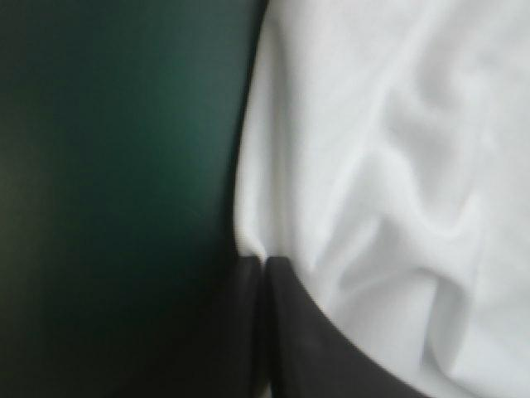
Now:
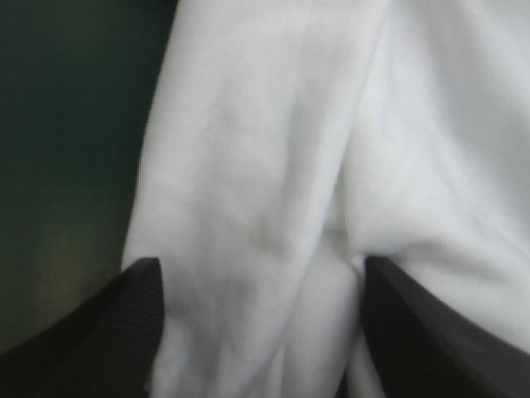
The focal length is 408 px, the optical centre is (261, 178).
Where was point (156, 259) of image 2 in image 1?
on the gripper
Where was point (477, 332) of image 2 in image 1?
on the gripper
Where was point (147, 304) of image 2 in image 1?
on the gripper
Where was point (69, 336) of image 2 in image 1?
on the gripper
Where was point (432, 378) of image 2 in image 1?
on the gripper
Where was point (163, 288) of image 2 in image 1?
on the gripper
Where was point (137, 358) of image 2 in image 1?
on the gripper
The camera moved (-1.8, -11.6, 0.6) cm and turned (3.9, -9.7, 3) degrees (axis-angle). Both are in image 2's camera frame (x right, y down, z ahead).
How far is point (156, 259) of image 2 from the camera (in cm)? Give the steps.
Same point in image 1: it moves with the camera, so can't triangulate
Estimated depth ≈ 11.4 cm
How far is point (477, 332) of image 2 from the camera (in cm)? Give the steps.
Same point in image 1: it moves with the camera, so can't triangulate
Estimated depth ≈ 7.9 cm
